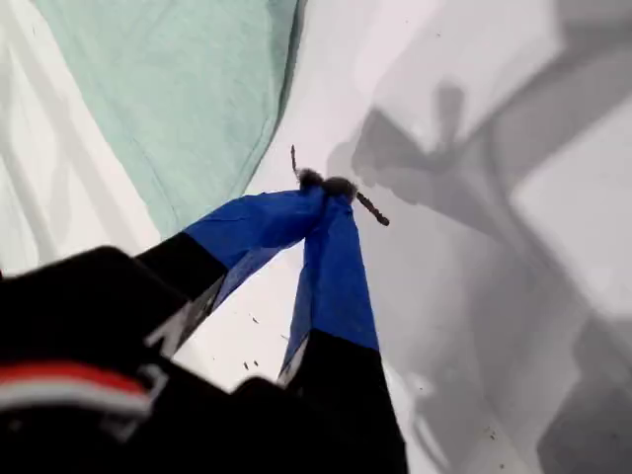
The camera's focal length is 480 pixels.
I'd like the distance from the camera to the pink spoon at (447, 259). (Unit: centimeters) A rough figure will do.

Not found

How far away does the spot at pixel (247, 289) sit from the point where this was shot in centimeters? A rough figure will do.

~25cm

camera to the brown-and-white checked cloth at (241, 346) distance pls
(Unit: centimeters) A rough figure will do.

No brown-and-white checked cloth in this image

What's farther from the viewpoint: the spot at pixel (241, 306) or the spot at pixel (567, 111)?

The spot at pixel (241, 306)

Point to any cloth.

(169, 89)

